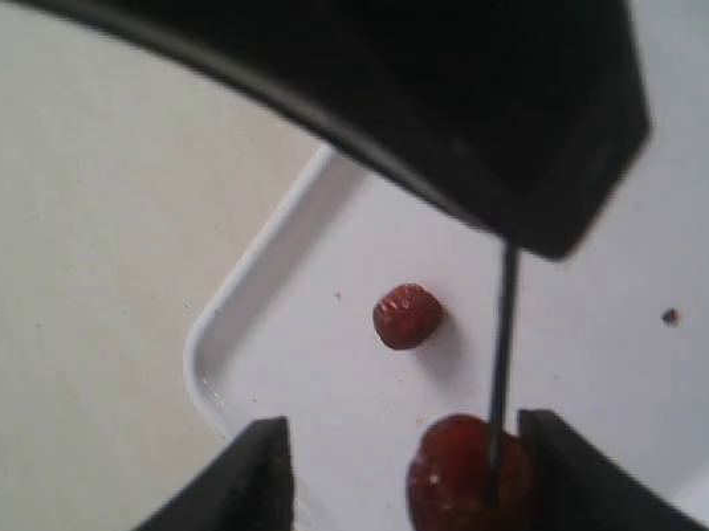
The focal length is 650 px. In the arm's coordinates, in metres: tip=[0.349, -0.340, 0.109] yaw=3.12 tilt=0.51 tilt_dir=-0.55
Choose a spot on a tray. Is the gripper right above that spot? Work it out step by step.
Tray: at (703, 403)
Spot straight below the gripper: (549, 343)
Error right in the picture ≈ 0.049 m
Error up in the picture ≈ -0.015 m
Picture right, in the arm's axes = (cos(yaw), sin(yaw)) = (cos(3.12), sin(3.12)) = (-1.000, 0.022)
Picture up, in the arm's axes = (-sin(yaw), cos(yaw)) = (-0.022, -1.000)
Move = error right × picture right + error up × picture up = 0.049 × (-1.000, 0.022) + (-0.015) × (-0.022, -1.000) = (-0.049, 0.016) m
Target = tip + move = (0.349, -0.340) + (-0.049, 0.016) = (0.300, -0.324) m
Length of the move = √((-0.049)² + 0.016²) = 0.052 m
Lined up (within 0.02 m)? 0.052 ≥ 0.02, so no
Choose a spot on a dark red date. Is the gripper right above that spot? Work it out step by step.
Dark red date: at (408, 314)
Spot straight below the gripper: (549, 343)
Error right in the picture ≈ -0.046 m
Error up in the picture ≈ 0.009 m
Picture right, in the arm's axes = (cos(yaw), sin(yaw)) = (cos(3.12), sin(3.12)) = (-1.000, 0.022)
Picture up, in the arm's axes = (-sin(yaw), cos(yaw)) = (-0.022, -1.000)
Move = error right × picture right + error up × picture up = -0.046 × (-1.000, 0.022) + 0.009 × (-0.022, -1.000) = (0.046, -0.010) m
Target = tip + move = (0.349, -0.340) + (0.046, -0.010) = (0.395, -0.350) m
Length of the move = √(0.046² + (-0.010)²) = 0.047 m
Lined up (within 0.02 m)? 0.047 ≥ 0.02, so no
